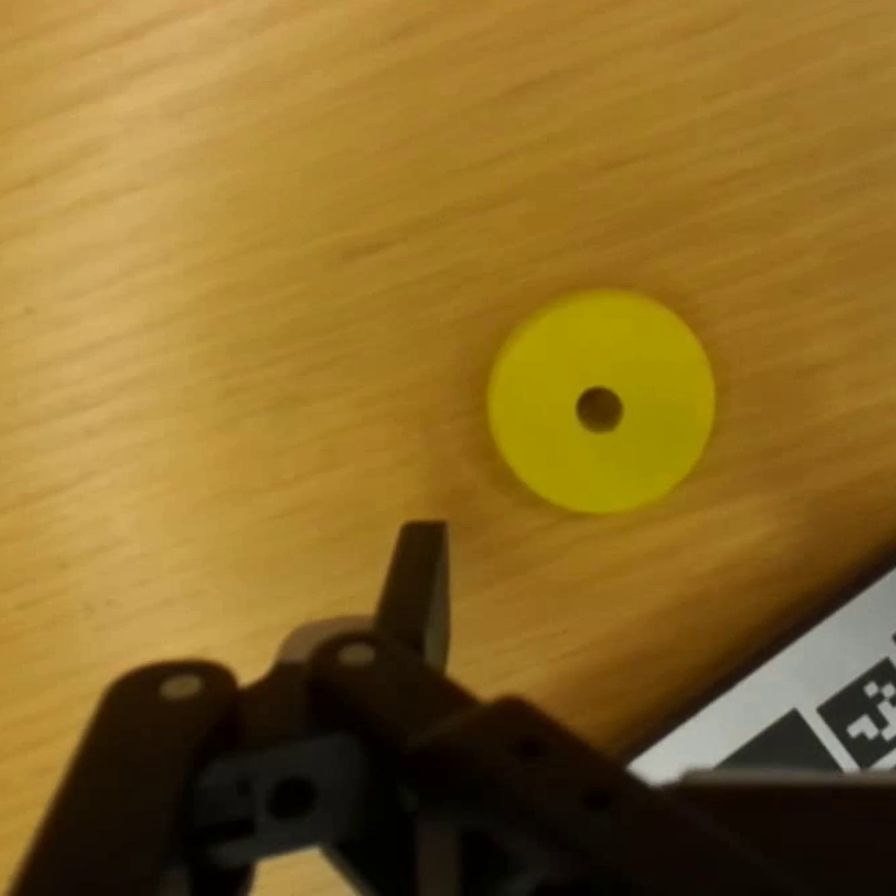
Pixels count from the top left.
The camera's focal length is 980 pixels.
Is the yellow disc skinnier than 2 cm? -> no
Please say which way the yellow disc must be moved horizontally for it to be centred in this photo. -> left
